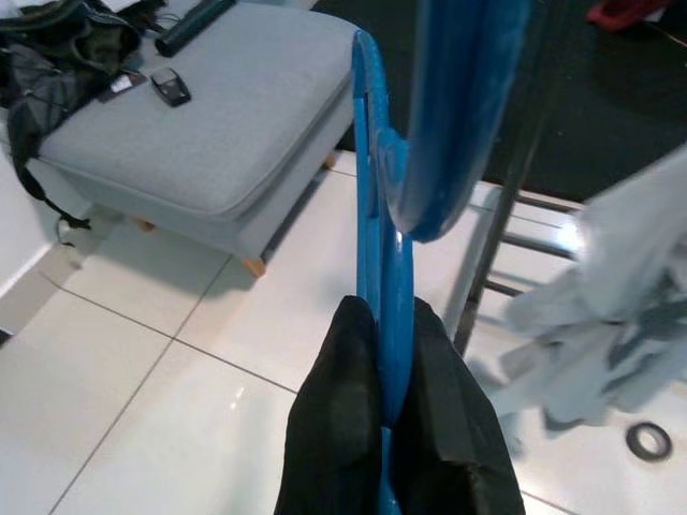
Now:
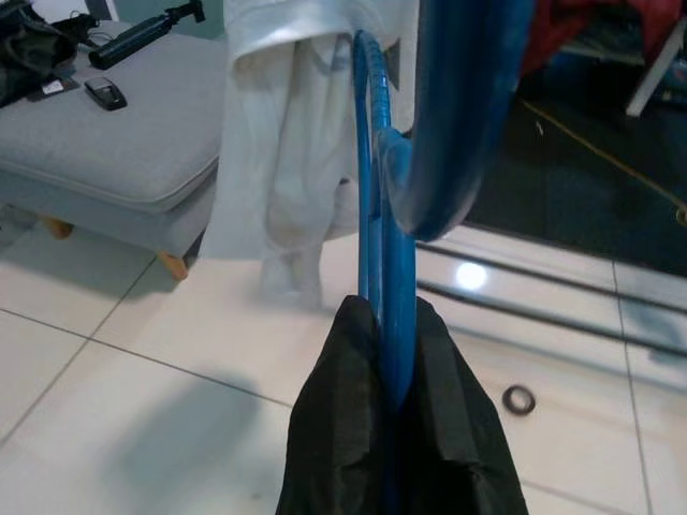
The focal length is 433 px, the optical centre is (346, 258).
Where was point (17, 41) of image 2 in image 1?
[83, 39]
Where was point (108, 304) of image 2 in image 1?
[190, 302]
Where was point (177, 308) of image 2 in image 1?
[255, 308]
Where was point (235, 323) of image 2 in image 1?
[314, 327]
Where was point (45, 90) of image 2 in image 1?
[114, 88]
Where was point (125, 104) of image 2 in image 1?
[189, 98]
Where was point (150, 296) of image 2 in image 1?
[229, 294]
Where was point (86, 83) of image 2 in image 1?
[152, 76]
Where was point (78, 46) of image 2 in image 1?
[146, 33]
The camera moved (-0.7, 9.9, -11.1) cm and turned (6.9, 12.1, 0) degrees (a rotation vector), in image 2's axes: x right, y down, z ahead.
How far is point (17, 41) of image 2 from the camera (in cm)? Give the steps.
In image 1: (83, 39)
Lens distortion: small
Without the rotation = (83, 39) rotated by (-6.9, -12.1, 0) degrees = (-42, 71)
Disparity in x = -42 - 17 = -59 px
Pixels from centre = -42 - 346 = -388 px
Depth = (focal length * move right - pixels from centre * move ahead) / disparity = (433 * (-0.7) - (-388) * (-11.1)) / (-59) = (-303.1 - 4306.8) / (-59) = -4609.9 / (-59) = 78.1 cm
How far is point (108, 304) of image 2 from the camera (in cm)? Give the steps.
In image 1: (190, 302)
Lens distortion: small
Without the rotation = (190, 302) rotated by (-6.9, -12.1, 0) degrees = (71, 364)
Disparity in y = 364 - 304 = 60 px
Pixels from centre = 364 - 258 = 106 px
Depth = (focal length * move down - pixels from centre * move ahead) / disparity = (433 * 9.9 - 106 * (-11.1)) / 60 = (4286.7 - (-1176.6)) / 60 = 5463.3 / 60 = 91.1 cm
